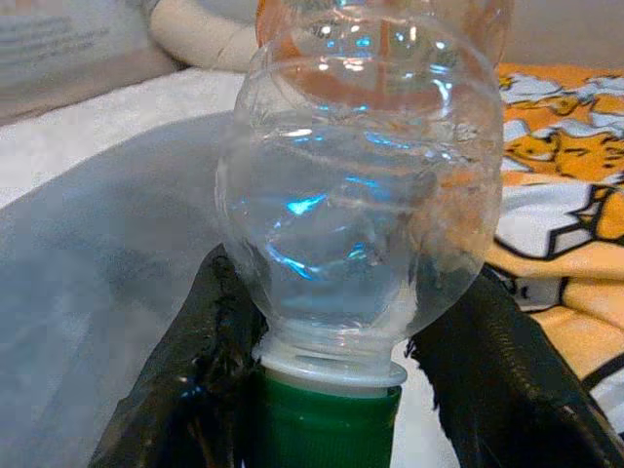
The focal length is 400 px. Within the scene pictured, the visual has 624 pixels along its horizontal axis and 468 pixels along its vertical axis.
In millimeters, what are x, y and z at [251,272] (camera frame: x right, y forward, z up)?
(-12, 74, -8)

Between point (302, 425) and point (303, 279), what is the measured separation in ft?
0.08

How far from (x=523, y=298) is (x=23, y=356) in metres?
0.27

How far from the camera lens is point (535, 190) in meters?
0.33

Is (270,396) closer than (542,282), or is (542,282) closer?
(270,396)

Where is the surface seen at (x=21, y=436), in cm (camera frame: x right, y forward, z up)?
(-9.2, 12.6, -6.5)

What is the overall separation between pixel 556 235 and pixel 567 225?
0.01 meters

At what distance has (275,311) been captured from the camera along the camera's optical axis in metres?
0.07

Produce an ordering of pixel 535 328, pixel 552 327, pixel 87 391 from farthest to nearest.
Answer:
1. pixel 552 327
2. pixel 87 391
3. pixel 535 328

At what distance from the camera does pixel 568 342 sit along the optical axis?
0.23 m

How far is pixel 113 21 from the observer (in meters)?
0.89

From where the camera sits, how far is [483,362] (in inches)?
2.50

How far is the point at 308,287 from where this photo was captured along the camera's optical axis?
69 mm

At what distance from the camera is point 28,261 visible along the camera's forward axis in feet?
0.52

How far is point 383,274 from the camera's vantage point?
0.07 meters

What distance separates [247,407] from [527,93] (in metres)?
0.88

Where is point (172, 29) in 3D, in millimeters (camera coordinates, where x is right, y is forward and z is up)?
(-333, 935, 474)

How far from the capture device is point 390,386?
0.07m

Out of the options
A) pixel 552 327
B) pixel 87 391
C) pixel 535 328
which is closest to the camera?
pixel 535 328

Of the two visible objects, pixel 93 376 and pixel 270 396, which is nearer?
pixel 270 396

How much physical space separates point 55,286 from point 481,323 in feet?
0.52

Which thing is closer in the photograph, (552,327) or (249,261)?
(249,261)

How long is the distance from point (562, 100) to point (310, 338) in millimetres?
845
